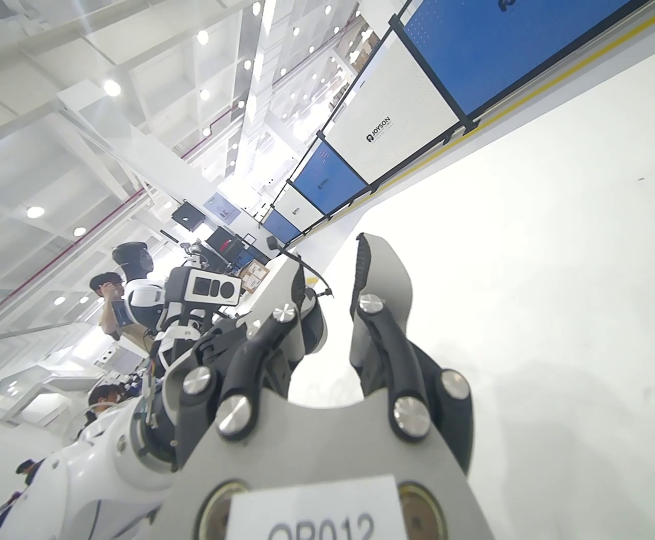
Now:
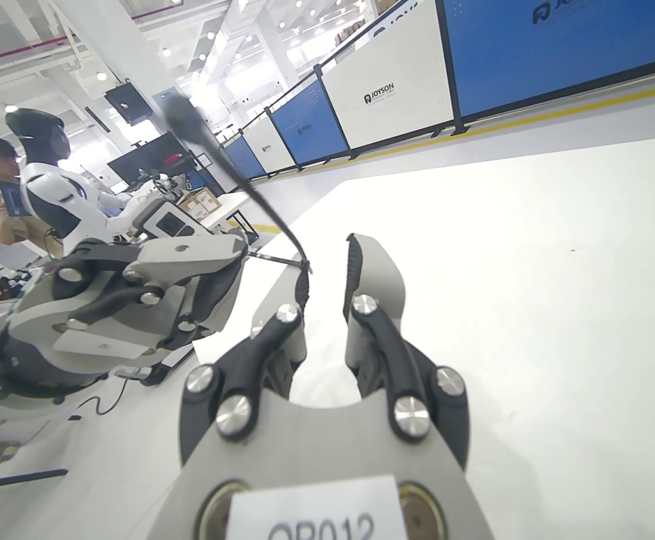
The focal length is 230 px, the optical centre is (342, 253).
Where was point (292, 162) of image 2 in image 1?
[321, 215]
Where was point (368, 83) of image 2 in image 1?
[366, 126]
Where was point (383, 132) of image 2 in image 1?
[393, 159]
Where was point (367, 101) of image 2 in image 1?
[370, 140]
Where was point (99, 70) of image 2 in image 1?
[166, 201]
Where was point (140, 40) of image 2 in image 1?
[188, 168]
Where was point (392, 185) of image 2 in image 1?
[415, 195]
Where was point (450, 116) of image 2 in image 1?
[455, 120]
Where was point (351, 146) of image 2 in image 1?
[368, 182]
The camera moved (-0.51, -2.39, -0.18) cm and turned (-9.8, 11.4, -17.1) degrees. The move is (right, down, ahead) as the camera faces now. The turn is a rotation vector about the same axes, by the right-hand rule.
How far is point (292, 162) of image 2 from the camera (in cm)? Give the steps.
Same point in image 1: (321, 215)
Lens distortion: small
Corrected for the turn = (321, 215) rotated by (9.8, -11.4, 17.1) degrees = (291, 159)
Shift in y = 159 − 162 = -3 px, too small to triangulate
Depth ≈ 328.5 cm
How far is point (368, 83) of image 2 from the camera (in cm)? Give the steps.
Same point in image 1: (366, 126)
Lens distortion: small
Corrected for the turn = (366, 126) rotated by (9.8, -11.4, 17.1) degrees = (367, 80)
Shift in y = 80 − 83 = -3 px, too small to triangulate
Depth ≈ 201.3 cm
